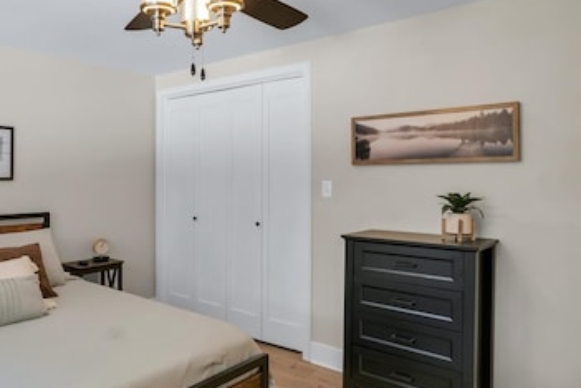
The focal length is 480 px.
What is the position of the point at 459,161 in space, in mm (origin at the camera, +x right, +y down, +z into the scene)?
(964, -198, 3039)

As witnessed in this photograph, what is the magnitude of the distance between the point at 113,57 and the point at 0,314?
2.30 m

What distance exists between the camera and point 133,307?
2.62 meters

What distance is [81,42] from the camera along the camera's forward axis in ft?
10.8

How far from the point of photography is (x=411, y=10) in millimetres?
3039

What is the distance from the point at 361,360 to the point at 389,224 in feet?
2.86

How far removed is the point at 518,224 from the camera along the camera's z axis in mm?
2907

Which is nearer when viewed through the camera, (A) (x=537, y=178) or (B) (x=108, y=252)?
(A) (x=537, y=178)

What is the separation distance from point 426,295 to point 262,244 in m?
1.53

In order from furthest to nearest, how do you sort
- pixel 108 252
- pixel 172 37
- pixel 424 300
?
pixel 108 252 > pixel 172 37 > pixel 424 300

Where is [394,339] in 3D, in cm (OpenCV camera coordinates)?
(55, 80, 286)

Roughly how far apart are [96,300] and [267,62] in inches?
86.5

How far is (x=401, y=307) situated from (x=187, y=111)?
255 centimetres

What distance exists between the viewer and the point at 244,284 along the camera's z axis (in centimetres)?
406

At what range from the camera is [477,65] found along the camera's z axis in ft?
9.82

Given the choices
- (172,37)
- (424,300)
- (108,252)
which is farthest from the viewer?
(108,252)

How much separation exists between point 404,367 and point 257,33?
227cm

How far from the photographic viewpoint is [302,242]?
370 cm

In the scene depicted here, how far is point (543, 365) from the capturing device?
2.87 m

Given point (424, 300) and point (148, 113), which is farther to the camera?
point (148, 113)

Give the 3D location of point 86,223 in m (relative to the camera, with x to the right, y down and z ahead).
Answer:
(-1.78, 0.25, 3.97)

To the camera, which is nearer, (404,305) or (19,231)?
(404,305)

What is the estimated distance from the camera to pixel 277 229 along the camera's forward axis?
384 centimetres
